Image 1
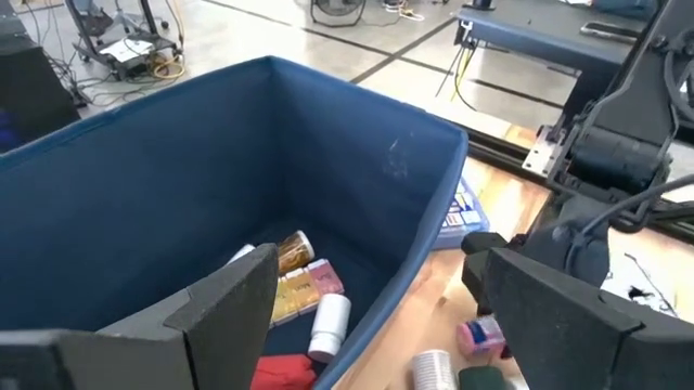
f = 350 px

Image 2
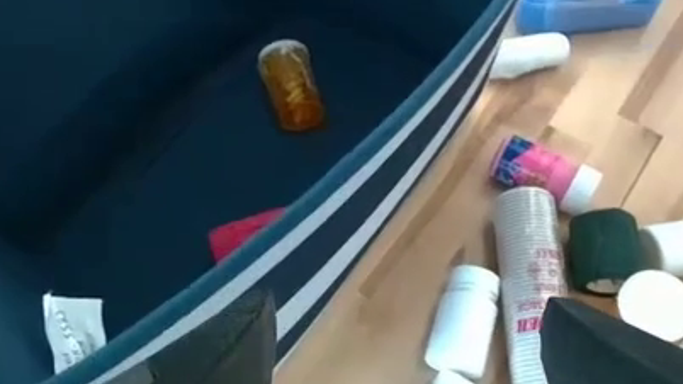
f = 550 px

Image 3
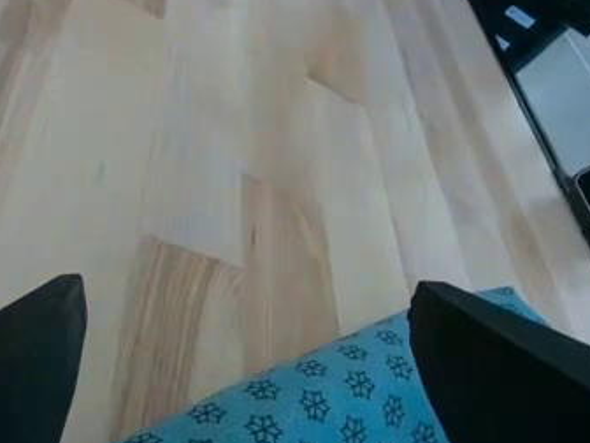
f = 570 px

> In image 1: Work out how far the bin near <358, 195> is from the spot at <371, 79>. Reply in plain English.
Looks like 2.44 metres.
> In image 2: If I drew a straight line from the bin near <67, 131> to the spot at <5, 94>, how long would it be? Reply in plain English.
approx 0.05 metres
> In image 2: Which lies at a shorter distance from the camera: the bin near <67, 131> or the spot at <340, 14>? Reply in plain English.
The bin near <67, 131>.
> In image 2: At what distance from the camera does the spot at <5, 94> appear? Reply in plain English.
Around 0.37 metres.
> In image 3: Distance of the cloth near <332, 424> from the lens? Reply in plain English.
Depth: 0.17 metres.
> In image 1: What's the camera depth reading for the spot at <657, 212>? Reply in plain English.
0.57 metres, roughly.
